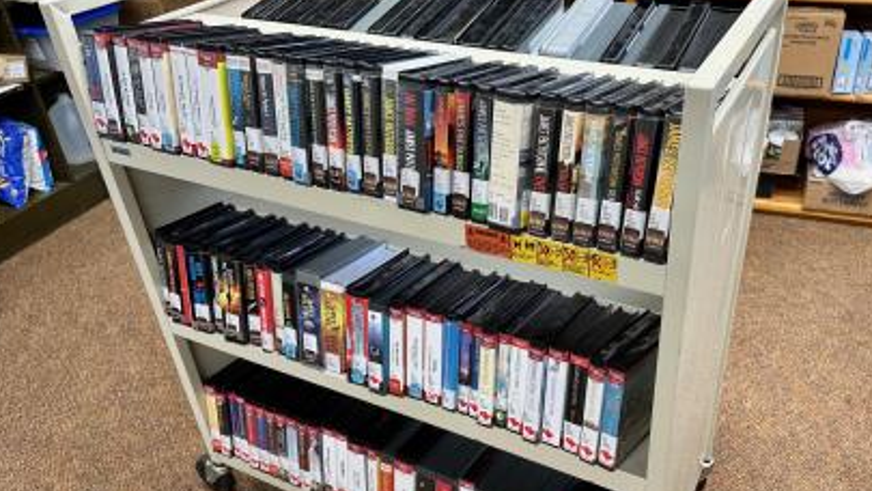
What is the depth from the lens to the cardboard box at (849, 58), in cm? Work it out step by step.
Edges: (853, 30), (842, 94)
Real size across the line of sight ≈ 21.6 cm
Size in the image = √((853 - 842)² + (94 - 30)²) = 65 px
Focal length ≈ 750 px
Depth = focal length · real size / size in the image = 750 · 21.6 / 65 = 249.2 cm
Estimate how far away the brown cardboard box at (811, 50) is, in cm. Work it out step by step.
Edges: (816, 7), (805, 93)
Real size across the line of sight ≈ 28.2 cm
Size in the image = √((816 - 805)² + (93 - 7)²) = 87 px
Depth = focal length · real size / size in the image = 750 · 28.2 / 87 = 243.1 cm
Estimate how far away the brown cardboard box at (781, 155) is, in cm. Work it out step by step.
Edges: (763, 157), (800, 157)
Real size across the line of sight ≈ 13.3 cm
Size in the image = 800 - 763 = 37 px
Depth = focal length · real size / size in the image = 750 · 13.3 / 37 = 269.6 cm
